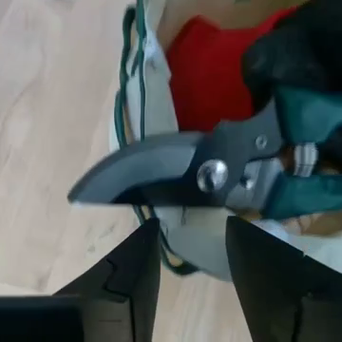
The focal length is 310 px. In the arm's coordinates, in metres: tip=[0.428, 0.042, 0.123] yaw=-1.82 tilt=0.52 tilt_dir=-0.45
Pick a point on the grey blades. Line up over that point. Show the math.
Grey blades: pixel (140, 176)
Spot straight below the gripper: (186, 227)
Gap right in the picture ≈ -0.018 m
Gap up in the picture ≈ 0.019 m
Picture right, in the arm's axes = (cos(yaw), sin(yaw)) = (cos(-1.82), sin(-1.82)) = (-0.247, -0.969)
Picture up, in the arm's axes = (-sin(yaw), cos(yaw)) = (0.969, -0.247)
Move = gap right · picture right + gap up · picture up = -0.018 · (-0.247, -0.969) + 0.019 · (0.969, -0.247) = (0.023, 0.013) m
Target = tip + move = (0.428, 0.042) + (0.023, 0.013) = (0.451, 0.055) m
Length of the move = √(0.023² + 0.013²) = 0.026 m
Lined up before moving (within 0.02 m)? 0.026 ≥ 0.02, so no
